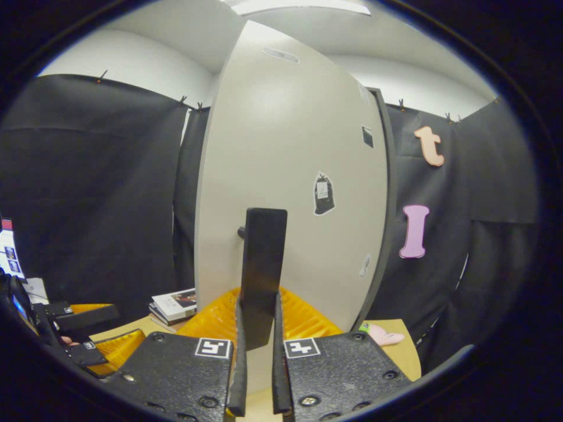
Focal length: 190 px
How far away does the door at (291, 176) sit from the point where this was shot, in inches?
Somewhere near 6 in.
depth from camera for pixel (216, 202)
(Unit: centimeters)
Roughly 13 cm from the viewpoint.
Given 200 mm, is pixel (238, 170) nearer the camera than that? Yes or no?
yes
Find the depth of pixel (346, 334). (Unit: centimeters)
7 cm or so.
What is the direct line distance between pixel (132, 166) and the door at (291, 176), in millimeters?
approx 982 mm
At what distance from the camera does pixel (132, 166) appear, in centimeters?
The camera is 73 cm from pixel (132, 166).
